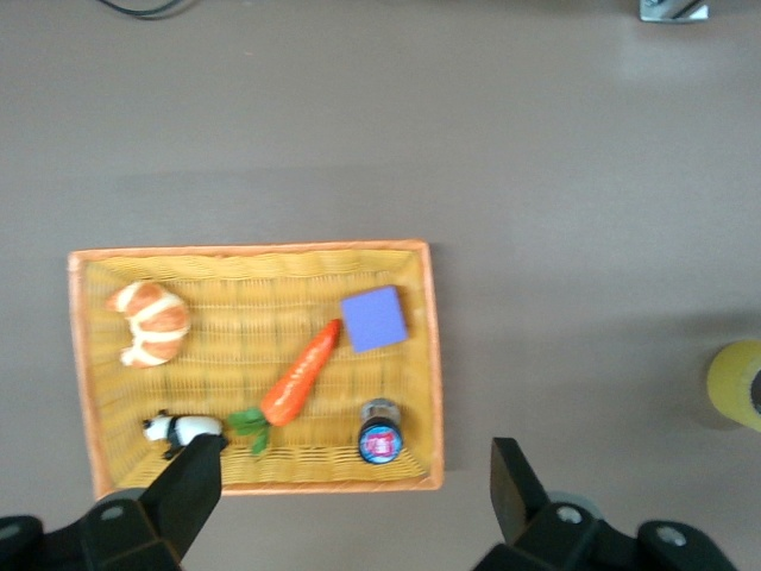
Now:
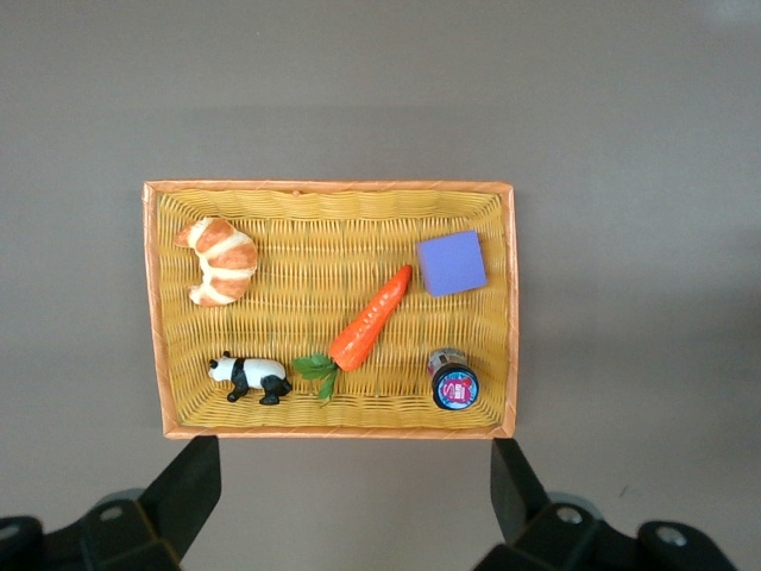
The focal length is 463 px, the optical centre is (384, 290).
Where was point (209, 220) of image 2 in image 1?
[139, 284]
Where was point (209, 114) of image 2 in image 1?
[140, 181]
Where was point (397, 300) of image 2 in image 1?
[326, 354]
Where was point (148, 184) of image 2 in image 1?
[73, 255]
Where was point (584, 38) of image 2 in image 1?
[497, 96]
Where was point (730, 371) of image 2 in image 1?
[660, 409]
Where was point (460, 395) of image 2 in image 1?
[384, 449]
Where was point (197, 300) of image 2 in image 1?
[129, 362]
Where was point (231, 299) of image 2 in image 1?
[162, 360]
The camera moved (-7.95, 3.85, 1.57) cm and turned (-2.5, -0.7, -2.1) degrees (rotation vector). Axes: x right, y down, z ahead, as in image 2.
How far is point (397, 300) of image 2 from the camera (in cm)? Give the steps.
In image 1: (326, 354)
Lens distortion: small
Without the rotation = (326, 354) rotated by (2.5, 0.7, 2.1) degrees = (330, 331)
Shift in x = 330 - 397 = -67 px
Pixels from centre = 330 - 384 = -54 px
Depth = (focal length * move right - pixels from centre * move ahead) / shift = (463 * (-7.95) - (-54) * 1.57) / (-67) = (-3680.85 - (-84.78)) / (-67) = -3596.07 / (-67) = 53.7 cm
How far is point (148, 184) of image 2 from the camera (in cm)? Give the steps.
In image 1: (73, 255)
Lens distortion: small
Without the rotation = (73, 255) rotated by (2.5, 0.7, 2.1) degrees = (82, 224)
Shift in x = 82 - 148 = -66 px
Pixels from centre = 82 - 384 = -302 px
Depth = (focal length * move right - pixels from centre * move ahead) / shift = (463 * (-7.95) - (-302) * 1.57) / (-66) = (-3680.85 - (-474.14)) / (-66) = -3206.71 / (-66) = 48.6 cm
